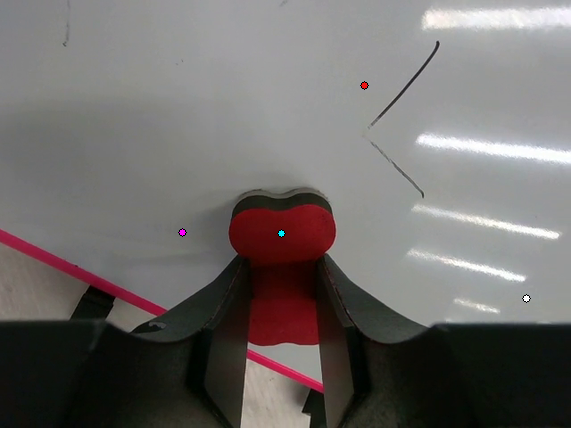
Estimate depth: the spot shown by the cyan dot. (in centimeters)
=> about 12.7 cm
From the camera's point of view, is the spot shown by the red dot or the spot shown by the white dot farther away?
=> the spot shown by the white dot
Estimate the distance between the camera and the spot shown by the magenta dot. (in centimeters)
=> about 14.9 cm
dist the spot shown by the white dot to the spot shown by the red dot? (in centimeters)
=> about 13.5 cm
